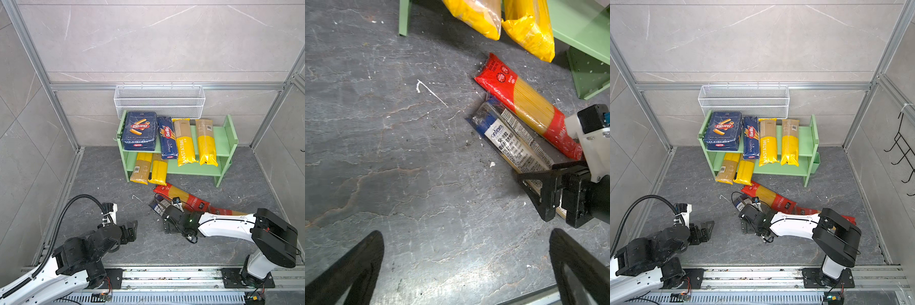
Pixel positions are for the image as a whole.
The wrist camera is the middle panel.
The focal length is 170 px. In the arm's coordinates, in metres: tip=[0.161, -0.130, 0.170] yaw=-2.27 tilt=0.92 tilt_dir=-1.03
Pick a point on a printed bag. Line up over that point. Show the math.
Printed bag: pixel (511, 140)
Going straight down, the gripper lands at: (419, 228)
Offset right in the picture: about 0.145 m
Offset up in the picture: about 0.135 m
Picture right, in the arm's axes = (cos(yaw), sin(yaw)) = (cos(-2.27), sin(-2.27)) = (-0.644, -0.765)
Picture up, in the arm's axes = (-sin(yaw), cos(yaw)) = (0.765, -0.644)
Move = offset right * picture right + offset up * picture up = 0.145 * (-0.644, -0.765) + 0.135 * (0.765, -0.644) = (0.010, -0.198) m
Goal = tip + move = (0.161, -0.130) + (0.010, -0.198) = (0.171, -0.328) m
Length of the move = sqrt(0.010^2 + (-0.198)^2) = 0.198 m
Already lined up (within 0.02 m)? 0.198 >= 0.02, so no
